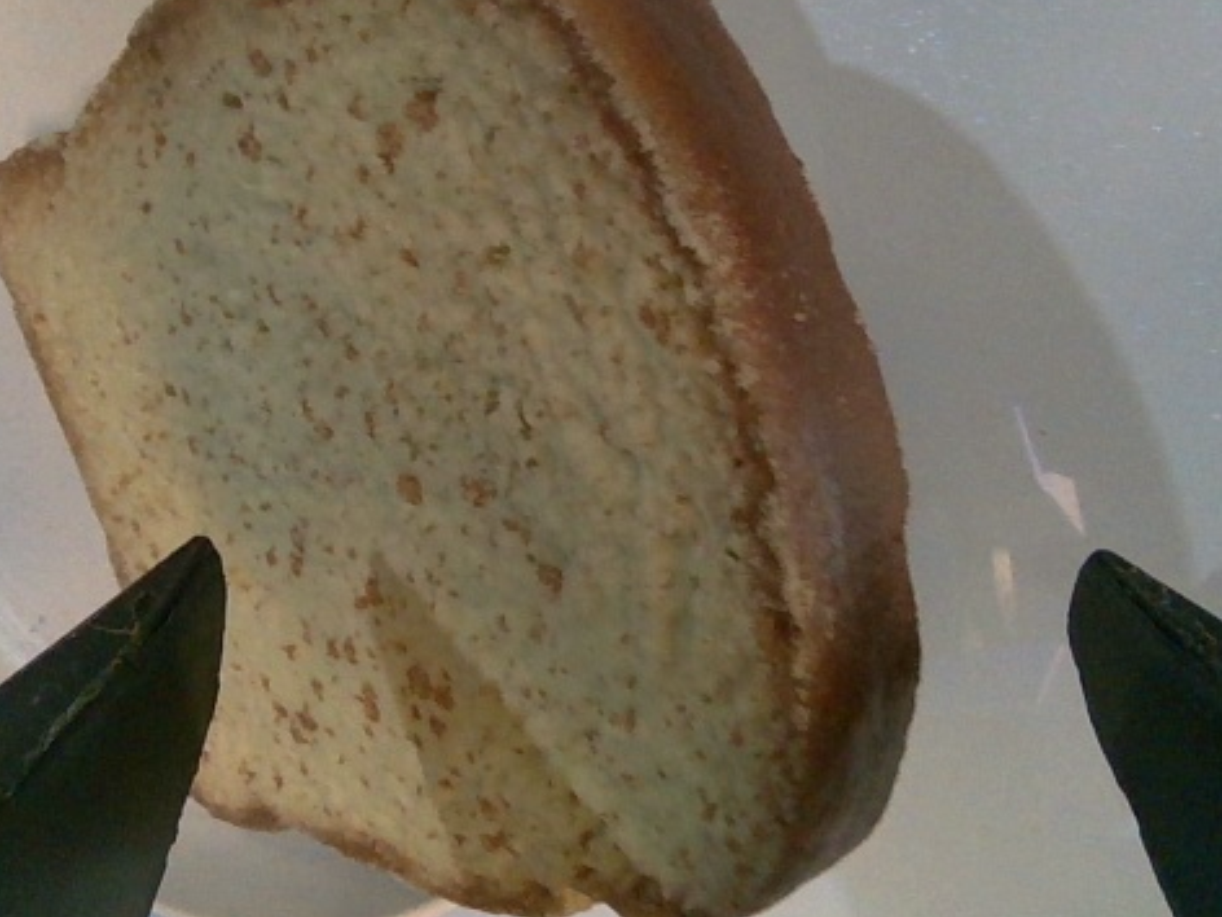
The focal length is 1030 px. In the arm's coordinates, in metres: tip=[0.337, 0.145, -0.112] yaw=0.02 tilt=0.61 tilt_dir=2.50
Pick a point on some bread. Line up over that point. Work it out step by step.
Bread: at (420, 273)
Spot straight below the gripper: (642, 582)
Error right in the image ≈ -0.020 m
Error up in the image ≈ 0.029 m
Image right, in the arm's axes = (cos(yaw), sin(yaw)) = (cos(0.02), sin(0.02)) = (1.000, 0.020)
Image up, in the arm's axes = (-sin(yaw), cos(yaw)) = (-0.020, 1.000)
Move = error right · image right + error up · image up = -0.020 · (1.000, 0.020) + 0.029 · (-0.020, 1.000) = (-0.021, 0.029) m
Target = tip + move = (0.337, 0.145) + (-0.021, 0.029) = (0.316, 0.174) m
Distance to move = √((-0.021)² + 0.029²) = 0.036 m
Lined up to begin with (within 0.02 m)? 0.036 ≥ 0.02, so no
